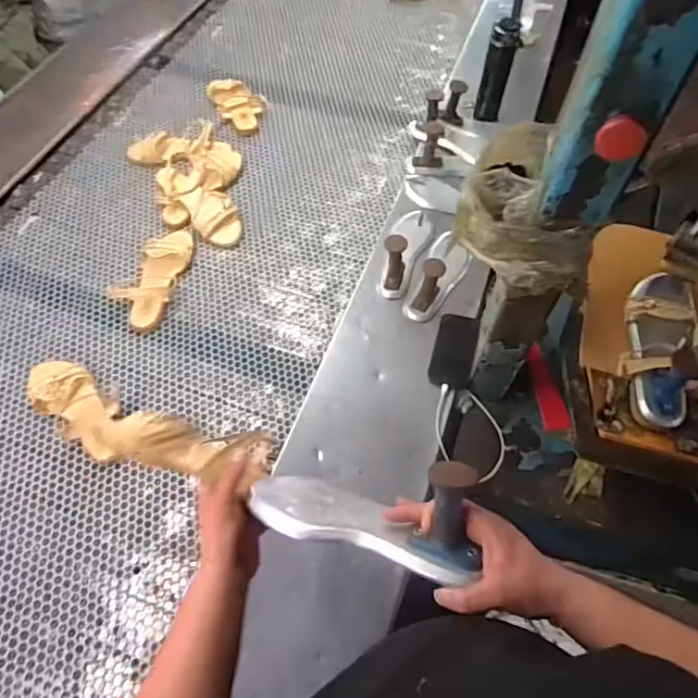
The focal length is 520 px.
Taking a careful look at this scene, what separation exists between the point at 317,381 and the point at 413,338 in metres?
0.19

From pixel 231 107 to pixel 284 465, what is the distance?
99.6 cm

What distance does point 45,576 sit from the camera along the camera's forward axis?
790 millimetres

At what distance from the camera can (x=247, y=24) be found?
1627mm

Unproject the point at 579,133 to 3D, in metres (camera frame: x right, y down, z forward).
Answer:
(0.217, -0.203, 0.493)

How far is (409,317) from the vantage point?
99.5 centimetres

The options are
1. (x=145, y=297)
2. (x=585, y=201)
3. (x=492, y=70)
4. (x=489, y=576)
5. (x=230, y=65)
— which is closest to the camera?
(x=489, y=576)

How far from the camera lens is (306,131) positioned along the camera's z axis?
1.35 m

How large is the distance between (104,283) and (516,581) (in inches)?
38.27

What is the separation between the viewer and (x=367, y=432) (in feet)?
2.89

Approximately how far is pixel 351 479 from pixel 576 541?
376 millimetres

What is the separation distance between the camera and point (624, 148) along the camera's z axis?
0.46 meters

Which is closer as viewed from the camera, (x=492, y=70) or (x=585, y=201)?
(x=585, y=201)

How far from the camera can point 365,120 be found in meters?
1.37

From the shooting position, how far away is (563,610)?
1.478 ft

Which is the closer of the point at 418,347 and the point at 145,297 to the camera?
the point at 418,347

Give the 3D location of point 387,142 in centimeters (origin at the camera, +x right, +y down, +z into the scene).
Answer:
(9.7, -52.0, 131.6)

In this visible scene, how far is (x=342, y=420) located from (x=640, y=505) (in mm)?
495

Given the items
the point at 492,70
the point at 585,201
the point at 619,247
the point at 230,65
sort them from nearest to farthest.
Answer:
the point at 585,201 → the point at 619,247 → the point at 492,70 → the point at 230,65

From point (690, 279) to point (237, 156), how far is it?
958 mm

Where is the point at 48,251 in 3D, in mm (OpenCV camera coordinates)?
(-650, -211, 1133)

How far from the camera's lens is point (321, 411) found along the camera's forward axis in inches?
35.35

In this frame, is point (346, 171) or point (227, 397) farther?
point (346, 171)
